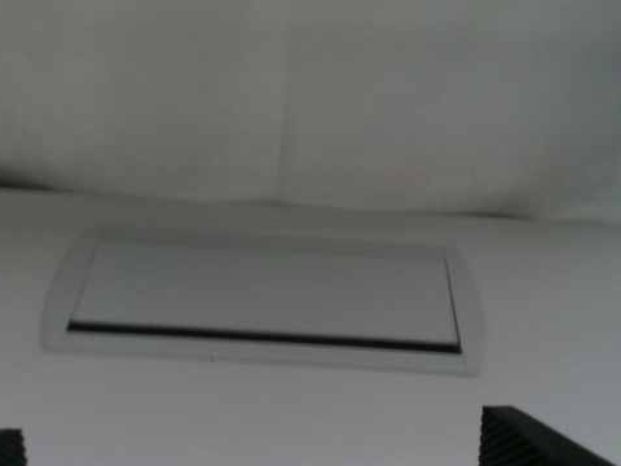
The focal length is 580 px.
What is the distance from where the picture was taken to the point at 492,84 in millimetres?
442

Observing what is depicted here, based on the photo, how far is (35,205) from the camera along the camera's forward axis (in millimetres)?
556

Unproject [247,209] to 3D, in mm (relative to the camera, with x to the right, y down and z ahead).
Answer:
(-61, -23, 566)

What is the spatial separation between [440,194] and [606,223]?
0.165m

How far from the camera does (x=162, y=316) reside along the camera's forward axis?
0.475 meters

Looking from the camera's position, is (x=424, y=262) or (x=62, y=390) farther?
(x=424, y=262)

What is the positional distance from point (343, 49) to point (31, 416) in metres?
0.343

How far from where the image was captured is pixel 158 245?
52.9 centimetres

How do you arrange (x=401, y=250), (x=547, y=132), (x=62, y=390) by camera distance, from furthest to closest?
(x=401, y=250), (x=547, y=132), (x=62, y=390)

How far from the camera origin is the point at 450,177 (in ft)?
1.723

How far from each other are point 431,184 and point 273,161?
0.144 m

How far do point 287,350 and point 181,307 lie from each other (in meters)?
0.097

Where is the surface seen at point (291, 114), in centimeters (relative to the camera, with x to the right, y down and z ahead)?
(-1.5, -9.6, 47.2)

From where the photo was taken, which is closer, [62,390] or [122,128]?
[62,390]

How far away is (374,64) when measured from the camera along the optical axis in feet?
1.413

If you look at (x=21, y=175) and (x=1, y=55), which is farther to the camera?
(x=21, y=175)

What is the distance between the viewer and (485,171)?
0.517 meters

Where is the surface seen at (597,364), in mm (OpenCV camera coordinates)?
(223, 103, 468)

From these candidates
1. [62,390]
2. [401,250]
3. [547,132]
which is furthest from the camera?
[401,250]

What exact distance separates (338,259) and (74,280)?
23.1 centimetres

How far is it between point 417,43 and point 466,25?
0.111 ft

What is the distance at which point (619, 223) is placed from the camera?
1.866 feet

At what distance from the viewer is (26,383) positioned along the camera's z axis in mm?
426
